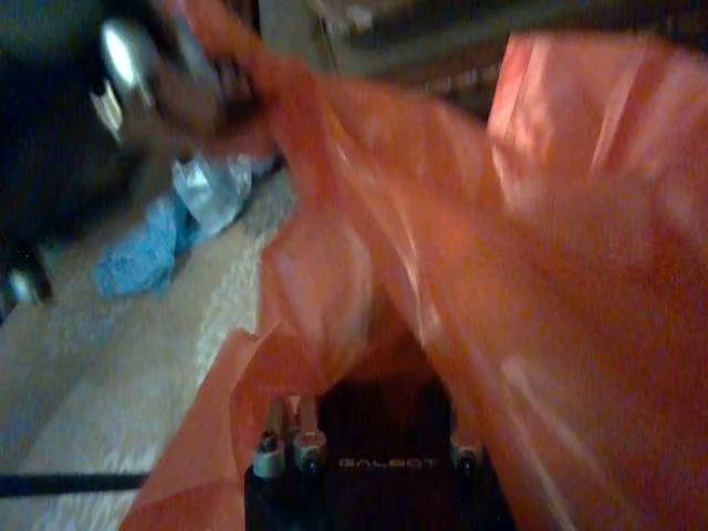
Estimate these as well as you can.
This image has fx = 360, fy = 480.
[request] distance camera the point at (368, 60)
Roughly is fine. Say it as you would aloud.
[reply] sixty-three centimetres
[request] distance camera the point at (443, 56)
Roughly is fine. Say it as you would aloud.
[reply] fifty-nine centimetres
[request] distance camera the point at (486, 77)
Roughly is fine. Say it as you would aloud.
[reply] fifty-seven centimetres
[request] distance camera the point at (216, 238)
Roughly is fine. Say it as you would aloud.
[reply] ninety-two centimetres
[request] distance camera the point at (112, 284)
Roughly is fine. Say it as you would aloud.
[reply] ninety-one centimetres
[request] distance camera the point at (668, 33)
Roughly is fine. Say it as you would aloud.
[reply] forty-six centimetres
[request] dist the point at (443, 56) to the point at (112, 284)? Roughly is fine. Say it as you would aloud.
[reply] eighty-eight centimetres
